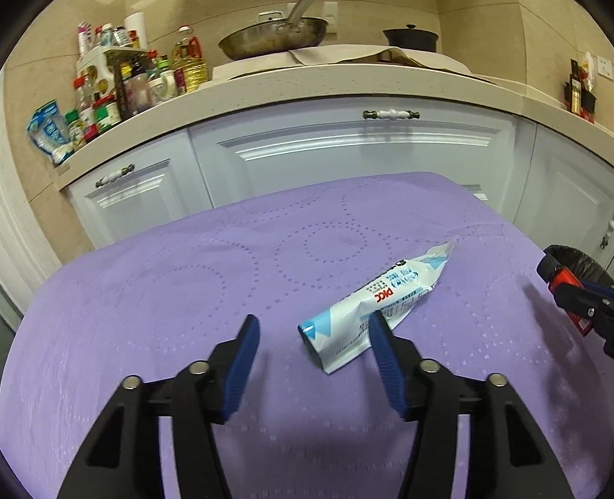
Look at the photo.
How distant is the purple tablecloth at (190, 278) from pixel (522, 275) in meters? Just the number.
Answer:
0.314
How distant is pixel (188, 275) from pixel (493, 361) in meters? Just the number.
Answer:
0.264
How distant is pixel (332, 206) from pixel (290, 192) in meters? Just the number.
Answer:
0.072
